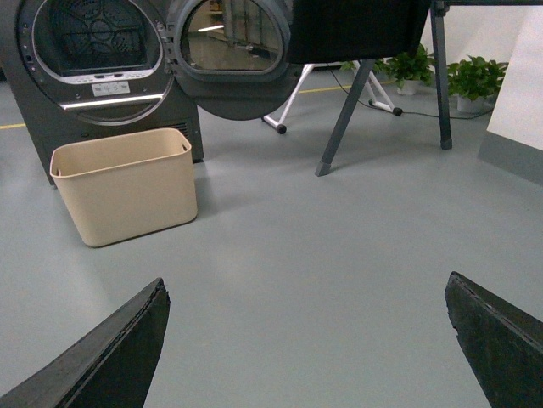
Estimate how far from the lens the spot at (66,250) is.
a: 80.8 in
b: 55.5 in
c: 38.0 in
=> c: 38.0 in
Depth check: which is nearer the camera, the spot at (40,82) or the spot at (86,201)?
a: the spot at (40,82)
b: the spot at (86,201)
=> b: the spot at (86,201)
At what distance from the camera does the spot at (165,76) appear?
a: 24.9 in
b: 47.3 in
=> b: 47.3 in
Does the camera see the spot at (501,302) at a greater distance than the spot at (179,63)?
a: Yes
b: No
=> b: No
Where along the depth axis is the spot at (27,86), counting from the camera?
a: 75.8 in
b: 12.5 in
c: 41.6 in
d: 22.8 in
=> c: 41.6 in
